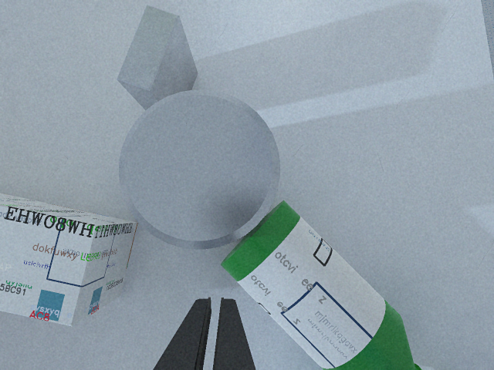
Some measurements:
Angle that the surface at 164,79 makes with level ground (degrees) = 90
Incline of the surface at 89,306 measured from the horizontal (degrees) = 90
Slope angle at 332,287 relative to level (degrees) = 21
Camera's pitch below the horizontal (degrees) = 85
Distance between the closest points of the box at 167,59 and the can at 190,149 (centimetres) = 2
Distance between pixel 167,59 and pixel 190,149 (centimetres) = 7
